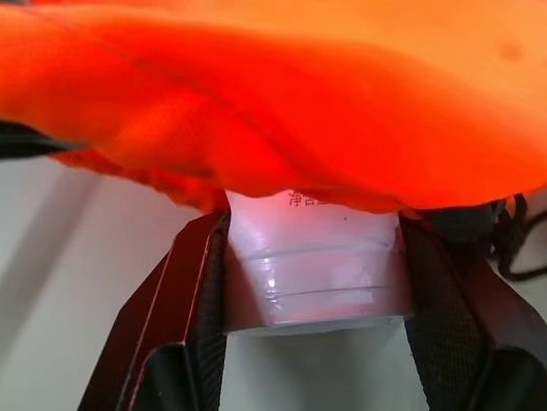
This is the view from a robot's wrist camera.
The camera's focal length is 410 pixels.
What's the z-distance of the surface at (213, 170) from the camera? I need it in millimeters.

61

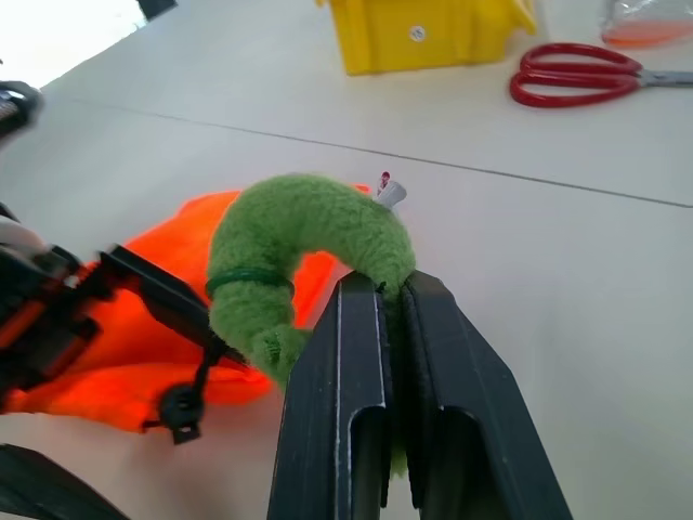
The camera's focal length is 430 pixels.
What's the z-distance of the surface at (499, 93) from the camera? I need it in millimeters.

348

